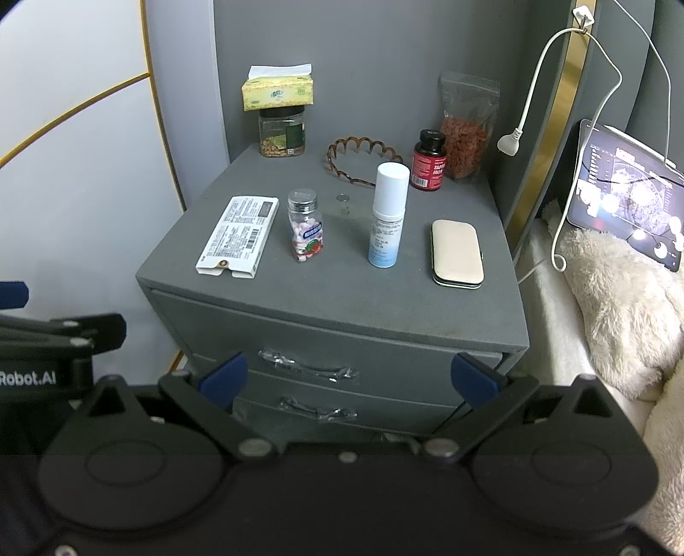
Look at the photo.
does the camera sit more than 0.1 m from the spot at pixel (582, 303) Yes
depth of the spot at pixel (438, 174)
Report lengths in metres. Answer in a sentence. Seen from the camera, the spot at pixel (438, 174) lies at a depth of 0.456 m.
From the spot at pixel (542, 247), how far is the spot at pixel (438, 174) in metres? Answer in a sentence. The segment joining the spot at pixel (542, 247) and the spot at pixel (438, 174) has a length of 0.197 m.
